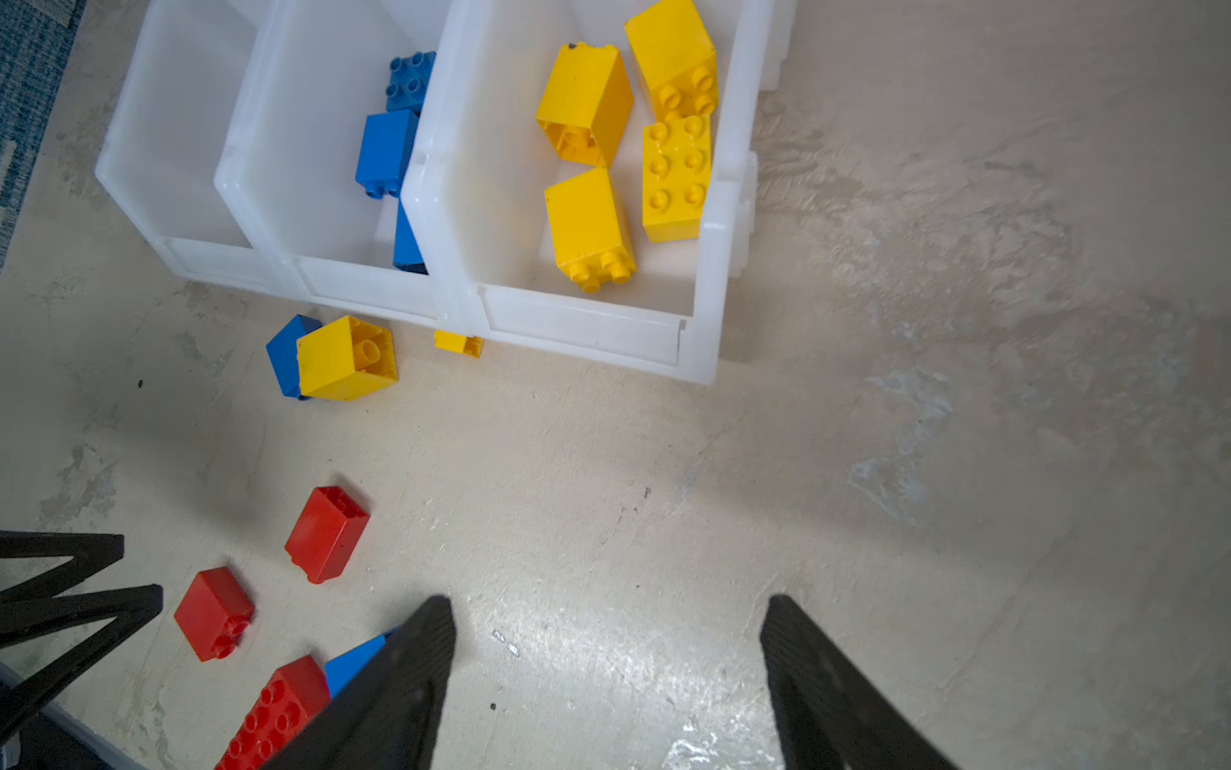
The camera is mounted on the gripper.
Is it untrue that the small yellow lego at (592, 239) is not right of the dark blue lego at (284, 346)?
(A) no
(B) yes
(B) yes

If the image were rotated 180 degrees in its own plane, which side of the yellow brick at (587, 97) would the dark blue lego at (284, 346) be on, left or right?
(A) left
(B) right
(B) right

